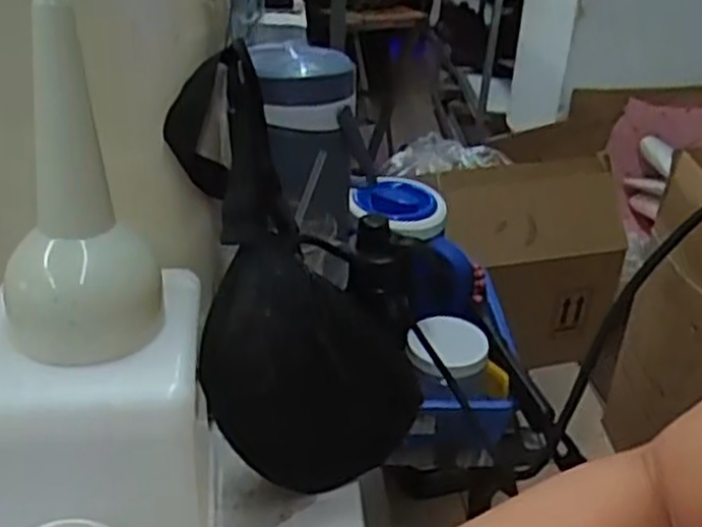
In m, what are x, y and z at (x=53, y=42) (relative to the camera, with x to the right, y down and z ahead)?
(-0.154, -0.114, 0.415)

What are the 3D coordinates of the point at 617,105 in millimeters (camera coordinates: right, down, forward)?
(734, -436, 2251)

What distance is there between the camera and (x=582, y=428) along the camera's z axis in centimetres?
195.2

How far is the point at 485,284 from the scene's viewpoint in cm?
113.1

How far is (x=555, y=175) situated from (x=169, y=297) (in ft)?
3.607

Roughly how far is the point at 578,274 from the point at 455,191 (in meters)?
0.304

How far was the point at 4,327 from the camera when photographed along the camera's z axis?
1.533ft

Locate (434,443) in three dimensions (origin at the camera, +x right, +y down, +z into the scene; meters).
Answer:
(0.102, 0.219, 0.993)

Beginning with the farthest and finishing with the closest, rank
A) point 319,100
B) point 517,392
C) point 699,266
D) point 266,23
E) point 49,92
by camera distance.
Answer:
point 266,23 → point 699,266 → point 517,392 → point 319,100 → point 49,92

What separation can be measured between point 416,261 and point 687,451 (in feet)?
1.929

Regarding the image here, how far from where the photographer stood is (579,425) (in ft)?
6.391

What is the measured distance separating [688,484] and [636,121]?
79.91 inches

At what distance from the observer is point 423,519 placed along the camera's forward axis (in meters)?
1.686

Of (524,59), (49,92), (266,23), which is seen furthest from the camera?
(524,59)

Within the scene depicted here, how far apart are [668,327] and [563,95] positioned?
0.957 metres

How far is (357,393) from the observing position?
542mm

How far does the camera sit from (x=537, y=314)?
1.482m

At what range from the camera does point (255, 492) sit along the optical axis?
598mm

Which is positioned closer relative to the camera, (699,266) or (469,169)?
(469,169)

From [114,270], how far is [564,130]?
6.149 ft

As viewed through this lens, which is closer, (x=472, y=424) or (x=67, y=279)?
(x=67, y=279)

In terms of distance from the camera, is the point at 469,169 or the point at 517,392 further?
the point at 469,169

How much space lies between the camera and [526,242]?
1427 millimetres
